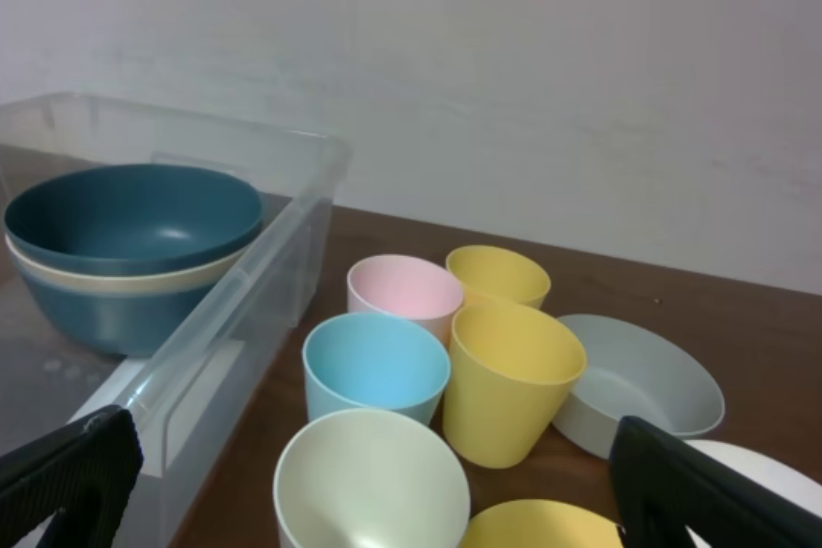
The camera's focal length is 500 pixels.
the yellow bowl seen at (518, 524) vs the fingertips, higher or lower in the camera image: lower
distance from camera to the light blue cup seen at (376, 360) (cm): 30
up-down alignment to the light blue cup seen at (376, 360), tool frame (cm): down 10
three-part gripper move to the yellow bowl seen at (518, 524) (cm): right 7, then down 13, then forward 9
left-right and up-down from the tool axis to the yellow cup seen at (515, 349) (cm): right 10, then down 11
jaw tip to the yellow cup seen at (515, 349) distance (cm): 25
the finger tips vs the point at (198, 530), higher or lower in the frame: higher
